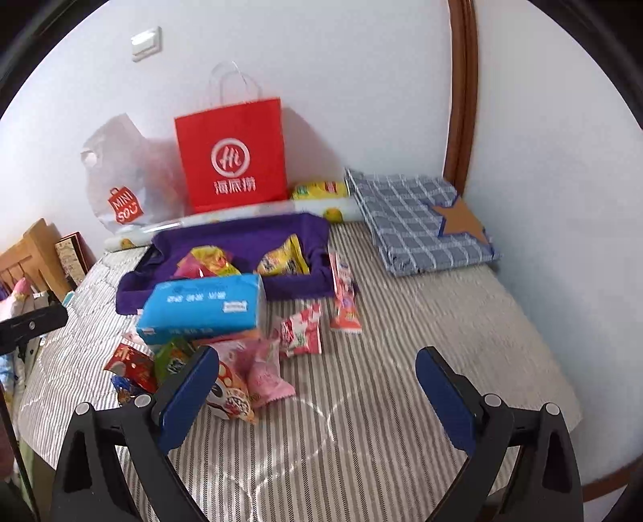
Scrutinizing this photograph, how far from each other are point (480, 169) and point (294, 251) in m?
0.53

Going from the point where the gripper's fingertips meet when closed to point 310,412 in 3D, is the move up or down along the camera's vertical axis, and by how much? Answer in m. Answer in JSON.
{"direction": "down", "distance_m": 0.097}

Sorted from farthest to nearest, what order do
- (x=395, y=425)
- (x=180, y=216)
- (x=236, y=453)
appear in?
(x=180, y=216) > (x=395, y=425) > (x=236, y=453)

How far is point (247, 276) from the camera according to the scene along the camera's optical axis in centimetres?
29.8

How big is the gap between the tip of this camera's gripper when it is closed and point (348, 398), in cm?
13.8

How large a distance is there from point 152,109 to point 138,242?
13.62 inches

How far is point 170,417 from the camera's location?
60 mm

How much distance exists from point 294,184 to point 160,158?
0.36 metres

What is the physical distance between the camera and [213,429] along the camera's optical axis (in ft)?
0.66

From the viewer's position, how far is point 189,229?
46.5 cm

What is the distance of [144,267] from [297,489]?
0.43 m

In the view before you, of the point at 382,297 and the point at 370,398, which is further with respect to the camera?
the point at 382,297

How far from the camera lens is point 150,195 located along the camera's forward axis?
43.8 centimetres

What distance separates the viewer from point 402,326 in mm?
305

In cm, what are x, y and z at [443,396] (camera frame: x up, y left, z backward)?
(-4.5, -4.8, -7.8)

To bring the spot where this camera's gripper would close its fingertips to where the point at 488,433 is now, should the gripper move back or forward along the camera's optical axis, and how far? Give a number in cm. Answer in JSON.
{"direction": "back", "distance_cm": 8.1}

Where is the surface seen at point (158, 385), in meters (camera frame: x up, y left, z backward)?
(-0.114, 0.170, -0.205)

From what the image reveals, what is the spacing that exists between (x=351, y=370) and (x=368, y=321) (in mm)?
77

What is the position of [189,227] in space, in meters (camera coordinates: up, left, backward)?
(0.108, 0.271, -0.464)

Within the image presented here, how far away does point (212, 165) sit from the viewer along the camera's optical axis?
454 millimetres

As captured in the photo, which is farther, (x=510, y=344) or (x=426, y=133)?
(x=426, y=133)

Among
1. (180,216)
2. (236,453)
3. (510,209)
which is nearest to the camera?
(236,453)

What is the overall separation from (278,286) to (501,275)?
1.710 feet

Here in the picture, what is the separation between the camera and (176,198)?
1.644 feet

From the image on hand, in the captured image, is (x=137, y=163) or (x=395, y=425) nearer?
(x=395, y=425)

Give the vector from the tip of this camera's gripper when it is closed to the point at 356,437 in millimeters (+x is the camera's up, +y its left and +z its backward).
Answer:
(-115, -36, -69)

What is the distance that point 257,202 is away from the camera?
51.8 centimetres
